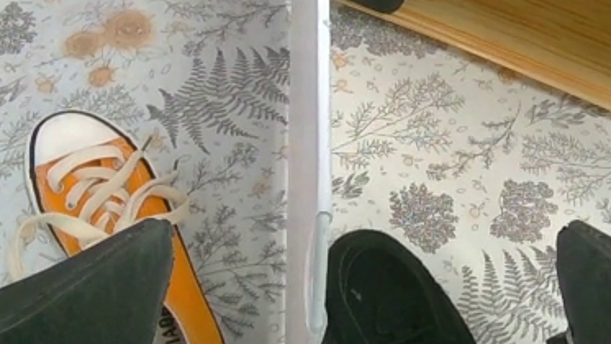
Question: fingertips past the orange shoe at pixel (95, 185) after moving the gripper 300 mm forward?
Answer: Yes

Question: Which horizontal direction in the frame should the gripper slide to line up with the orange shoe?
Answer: left

